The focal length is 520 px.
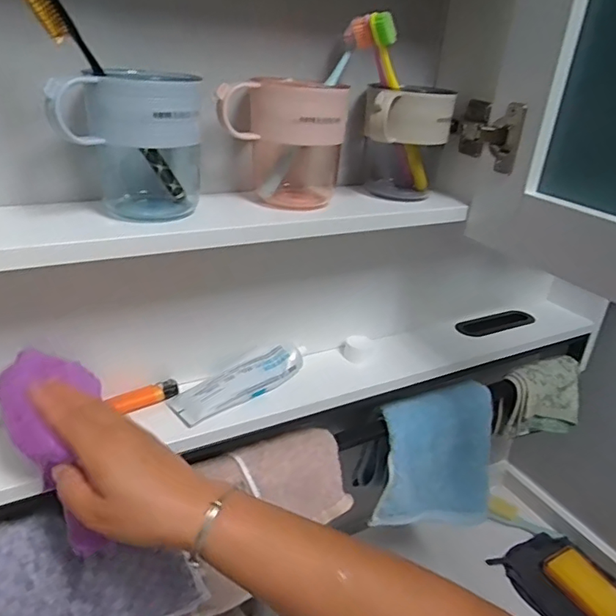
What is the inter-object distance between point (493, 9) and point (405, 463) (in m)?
0.48

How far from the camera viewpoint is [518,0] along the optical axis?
0.46m

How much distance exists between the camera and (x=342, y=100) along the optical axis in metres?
0.43

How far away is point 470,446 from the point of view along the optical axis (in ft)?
2.17

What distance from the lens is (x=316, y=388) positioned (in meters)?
0.61

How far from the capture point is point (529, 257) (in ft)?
1.53

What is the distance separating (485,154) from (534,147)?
52mm

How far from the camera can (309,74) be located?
1.637 ft

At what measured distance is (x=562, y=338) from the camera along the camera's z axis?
27.29 inches

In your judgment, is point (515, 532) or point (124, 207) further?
point (515, 532)

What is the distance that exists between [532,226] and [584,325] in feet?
1.30

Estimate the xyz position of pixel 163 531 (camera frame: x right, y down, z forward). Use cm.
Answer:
(-9.7, 15.0, 34.8)

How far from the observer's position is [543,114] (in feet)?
1.47

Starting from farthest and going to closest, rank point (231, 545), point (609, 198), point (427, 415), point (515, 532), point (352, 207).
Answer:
point (515, 532) → point (427, 415) → point (352, 207) → point (609, 198) → point (231, 545)

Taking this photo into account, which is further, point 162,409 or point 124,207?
point 162,409

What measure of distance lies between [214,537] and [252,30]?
441 millimetres

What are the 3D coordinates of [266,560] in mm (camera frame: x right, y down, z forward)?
(-28, 171, 351)

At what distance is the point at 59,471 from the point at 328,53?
42.8 cm

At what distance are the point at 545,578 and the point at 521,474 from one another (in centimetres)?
20.1

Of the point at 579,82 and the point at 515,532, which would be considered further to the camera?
the point at 515,532

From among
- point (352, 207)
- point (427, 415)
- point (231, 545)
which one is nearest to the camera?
point (231, 545)

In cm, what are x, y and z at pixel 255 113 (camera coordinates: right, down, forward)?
(-4.4, -16.5, 43.9)

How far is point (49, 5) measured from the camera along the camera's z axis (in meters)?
0.31
